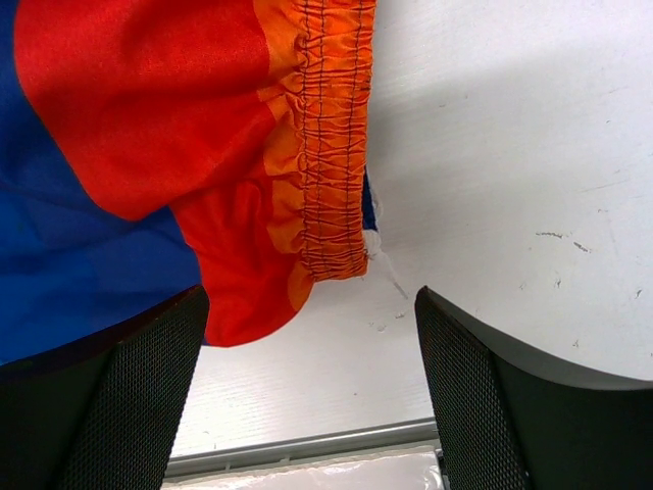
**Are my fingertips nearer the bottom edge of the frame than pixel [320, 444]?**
no

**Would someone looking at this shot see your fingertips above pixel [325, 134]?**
no

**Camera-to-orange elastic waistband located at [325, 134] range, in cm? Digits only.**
16.5

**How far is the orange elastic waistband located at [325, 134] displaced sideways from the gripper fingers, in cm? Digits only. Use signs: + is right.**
+0.6

